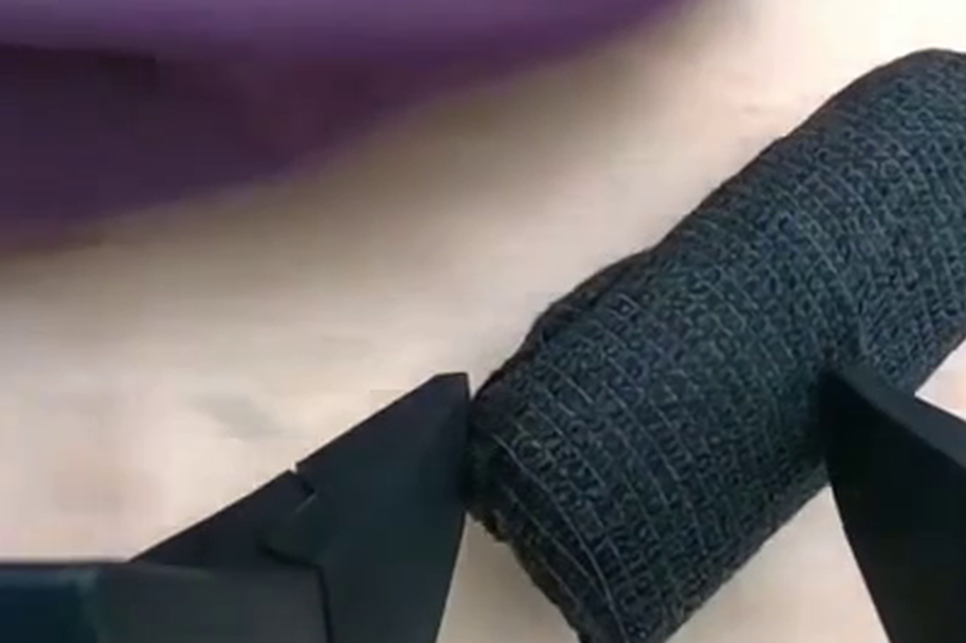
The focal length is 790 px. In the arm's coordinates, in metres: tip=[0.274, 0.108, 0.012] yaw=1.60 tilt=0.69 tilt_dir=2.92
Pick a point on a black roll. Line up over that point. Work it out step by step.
Black roll: at (774, 351)
Spot straight below the gripper: (643, 399)
Gap right in the picture ≈ 0.015 m
Gap up in the picture ≈ 0.006 m
Picture right, in the arm's axes = (cos(yaw), sin(yaw)) = (cos(1.60), sin(1.60)) = (-0.029, 1.000)
Picture up, in the arm's axes = (-sin(yaw), cos(yaw)) = (-1.000, -0.029)
Move = gap right * picture right + gap up * picture up = 0.015 * (-0.029, 1.000) + 0.006 * (-1.000, -0.029) = (-0.006, 0.015) m
Target = tip + move = (0.274, 0.108) + (-0.006, 0.015) = (0.268, 0.123) m
Distance to move = sqrt((-0.006)^2 + 0.015^2) = 0.016 m
Lined up before moving (within 0.02 m)? 0.016 < 0.02, so yes
